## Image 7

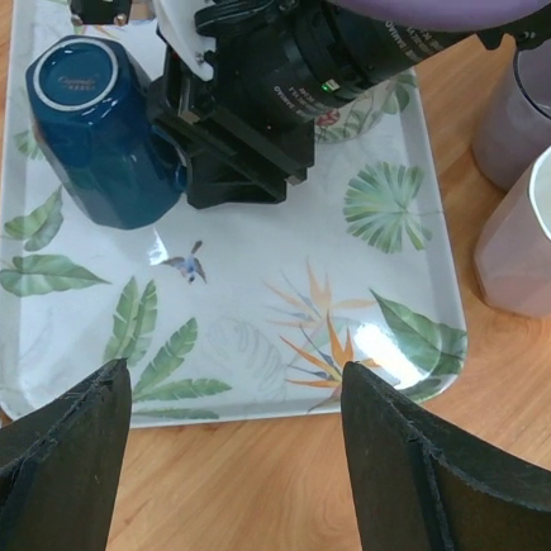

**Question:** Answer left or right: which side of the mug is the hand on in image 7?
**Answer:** right

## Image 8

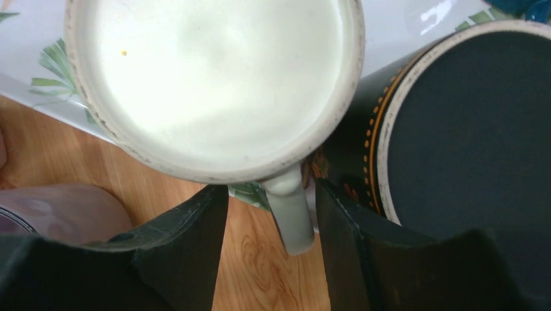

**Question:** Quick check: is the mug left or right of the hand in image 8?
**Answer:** left

